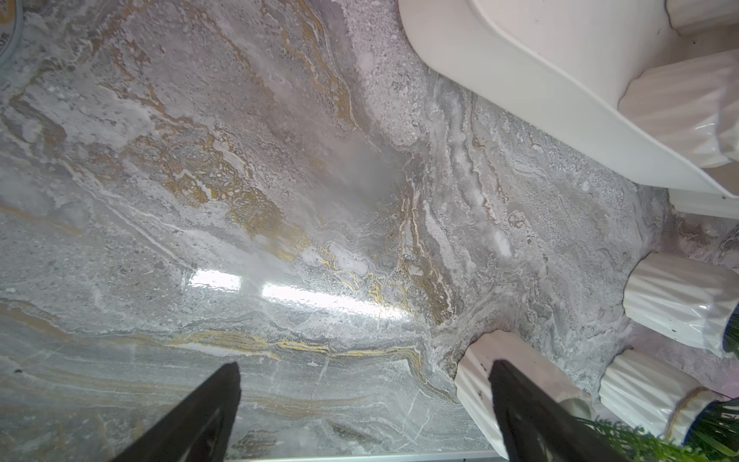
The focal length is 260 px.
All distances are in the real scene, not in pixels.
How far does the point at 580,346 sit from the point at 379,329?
0.28 meters

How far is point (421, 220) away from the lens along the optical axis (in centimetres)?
22.1

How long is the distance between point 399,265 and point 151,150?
18.7 centimetres

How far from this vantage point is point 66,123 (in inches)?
5.54

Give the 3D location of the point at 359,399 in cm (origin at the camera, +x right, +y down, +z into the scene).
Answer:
(-0.6, 15.0, 24.0)

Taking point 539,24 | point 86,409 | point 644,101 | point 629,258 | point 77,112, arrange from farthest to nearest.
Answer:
point 629,258 > point 644,101 > point 539,24 > point 86,409 > point 77,112

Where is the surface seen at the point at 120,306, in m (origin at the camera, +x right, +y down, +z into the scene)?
(-0.159, 0.048, 0.166)

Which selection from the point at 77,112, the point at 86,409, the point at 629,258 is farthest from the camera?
the point at 629,258

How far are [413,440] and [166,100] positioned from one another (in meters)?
0.35

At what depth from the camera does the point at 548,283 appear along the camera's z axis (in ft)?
0.94

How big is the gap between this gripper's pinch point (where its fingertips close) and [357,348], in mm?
142

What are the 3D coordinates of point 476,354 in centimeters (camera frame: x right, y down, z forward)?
(10.9, 11.8, 25.6)

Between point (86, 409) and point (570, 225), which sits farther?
point (570, 225)

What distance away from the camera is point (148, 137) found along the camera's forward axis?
0.502 ft

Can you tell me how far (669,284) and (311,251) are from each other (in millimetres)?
402

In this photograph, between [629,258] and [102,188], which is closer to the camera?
[102,188]

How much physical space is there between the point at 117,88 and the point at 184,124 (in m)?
0.03

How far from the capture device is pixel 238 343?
0.20 metres

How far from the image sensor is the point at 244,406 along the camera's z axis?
0.21m

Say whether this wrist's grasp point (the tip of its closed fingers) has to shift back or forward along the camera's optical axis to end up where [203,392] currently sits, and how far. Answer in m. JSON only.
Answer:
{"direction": "back", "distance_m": 0.019}

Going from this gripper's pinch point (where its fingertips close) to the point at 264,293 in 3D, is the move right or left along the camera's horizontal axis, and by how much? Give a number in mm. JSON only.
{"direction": "left", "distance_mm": 76}

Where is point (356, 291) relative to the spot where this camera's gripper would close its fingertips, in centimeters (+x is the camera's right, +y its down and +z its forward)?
(-0.8, 0.0, 12.1)

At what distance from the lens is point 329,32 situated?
17.1cm

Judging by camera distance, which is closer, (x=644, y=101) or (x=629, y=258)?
(x=644, y=101)

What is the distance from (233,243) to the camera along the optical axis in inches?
7.06

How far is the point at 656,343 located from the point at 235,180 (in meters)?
0.59

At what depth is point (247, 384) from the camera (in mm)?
204
